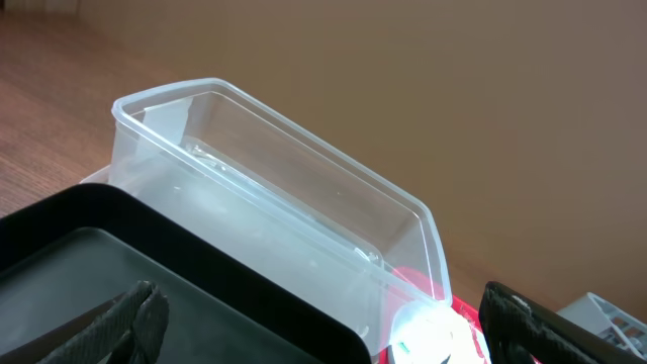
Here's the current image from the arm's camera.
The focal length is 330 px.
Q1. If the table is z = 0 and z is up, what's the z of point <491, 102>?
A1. Roughly 9.7in

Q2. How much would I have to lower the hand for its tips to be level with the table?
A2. Roughly 7.1in

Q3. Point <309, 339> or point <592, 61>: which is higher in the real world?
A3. Point <592, 61>

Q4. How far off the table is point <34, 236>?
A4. Roughly 0.9in

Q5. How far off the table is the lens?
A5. Roughly 9.8in

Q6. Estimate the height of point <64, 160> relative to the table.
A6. Roughly 0.0in

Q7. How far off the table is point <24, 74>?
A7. Roughly 0.0in

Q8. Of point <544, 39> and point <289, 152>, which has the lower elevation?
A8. Point <289, 152>

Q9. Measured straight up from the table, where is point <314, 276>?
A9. Roughly 2.7in

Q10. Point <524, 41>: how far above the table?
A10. Roughly 13.4in

